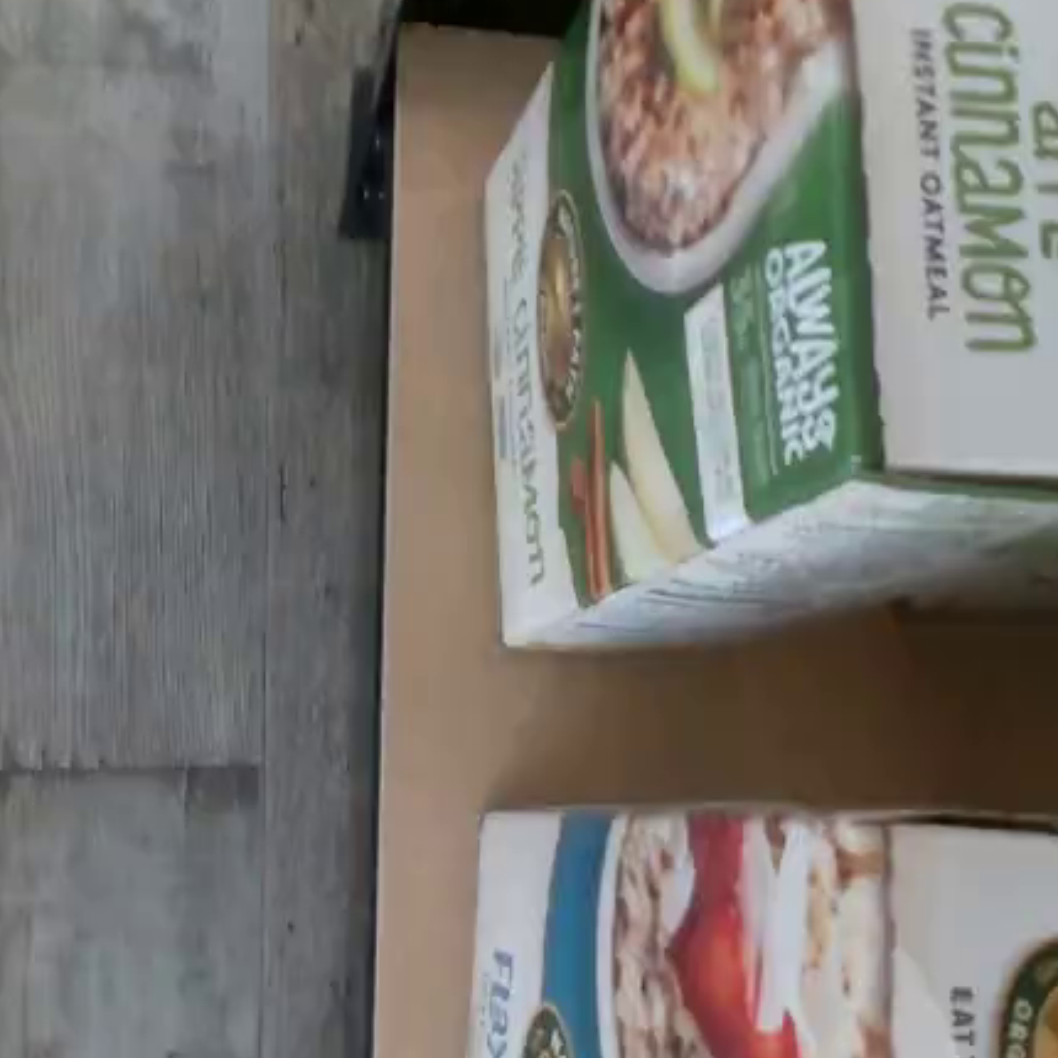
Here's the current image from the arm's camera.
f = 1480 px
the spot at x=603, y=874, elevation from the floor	18.7 cm.
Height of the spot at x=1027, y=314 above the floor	28.0 cm.
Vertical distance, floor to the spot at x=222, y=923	0.0 cm.
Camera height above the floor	45.1 cm.
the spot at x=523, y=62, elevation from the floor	8.1 cm.
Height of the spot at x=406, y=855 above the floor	7.6 cm.
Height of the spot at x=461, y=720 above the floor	7.8 cm.
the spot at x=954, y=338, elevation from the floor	28.1 cm.
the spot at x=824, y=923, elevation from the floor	27.1 cm.
